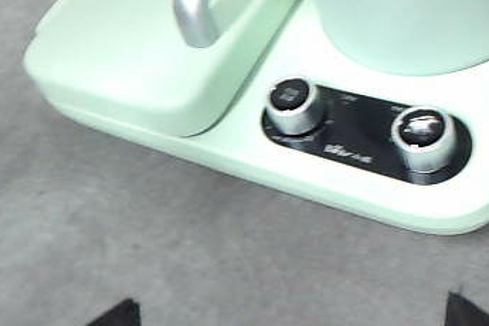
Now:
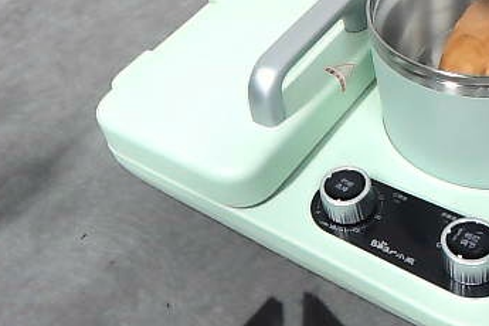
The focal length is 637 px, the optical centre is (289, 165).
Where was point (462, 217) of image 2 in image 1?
[411, 107]
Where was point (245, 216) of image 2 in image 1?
[197, 144]
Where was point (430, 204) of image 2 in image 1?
[378, 100]
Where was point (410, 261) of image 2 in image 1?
[366, 160]
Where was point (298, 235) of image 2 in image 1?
[253, 155]
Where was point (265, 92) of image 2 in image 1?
[192, 11]
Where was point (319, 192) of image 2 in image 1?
[266, 106]
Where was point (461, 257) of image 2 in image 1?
[415, 146]
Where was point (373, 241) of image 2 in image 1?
[327, 147]
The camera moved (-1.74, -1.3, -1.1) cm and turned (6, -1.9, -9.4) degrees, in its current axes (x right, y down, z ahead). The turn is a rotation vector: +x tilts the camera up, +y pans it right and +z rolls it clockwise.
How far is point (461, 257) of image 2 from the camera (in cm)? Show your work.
Match in image 1: (415, 146)
Lens distortion: small
With the camera's turn undone = (415, 146) rotated by (-6, 1.9, 9.4) degrees = (434, 235)
Shift in x = 434 - 461 = -27 px
Pixels from centre = 434 - 289 = 145 px
Depth = (focal length · move right - pixels from centre · move ahead) / shift = (637 · (-1.74) - 145 · (-1.1)) / (-27) = (-1108.38 - (-159.5)) / (-27) = -948.88 / (-27) = 35.1 cm
